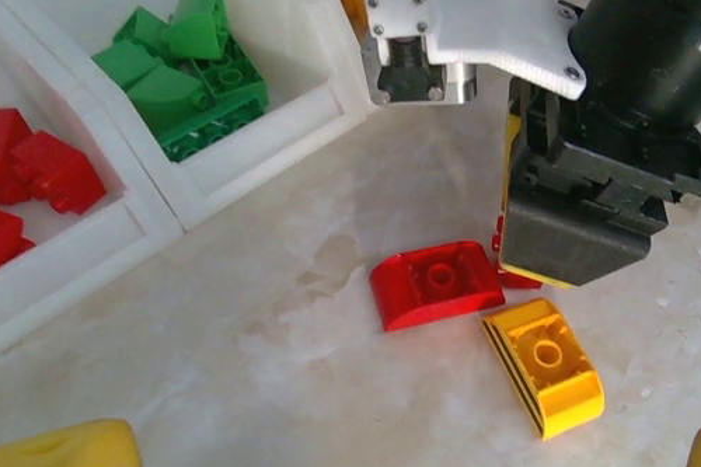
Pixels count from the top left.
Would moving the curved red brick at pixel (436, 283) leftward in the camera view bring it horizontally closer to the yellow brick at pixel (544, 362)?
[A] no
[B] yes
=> A
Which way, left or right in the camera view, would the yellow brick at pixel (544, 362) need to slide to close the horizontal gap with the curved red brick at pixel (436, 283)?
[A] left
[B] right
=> A
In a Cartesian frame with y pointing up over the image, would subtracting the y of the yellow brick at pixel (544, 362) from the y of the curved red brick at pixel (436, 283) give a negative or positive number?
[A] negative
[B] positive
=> B
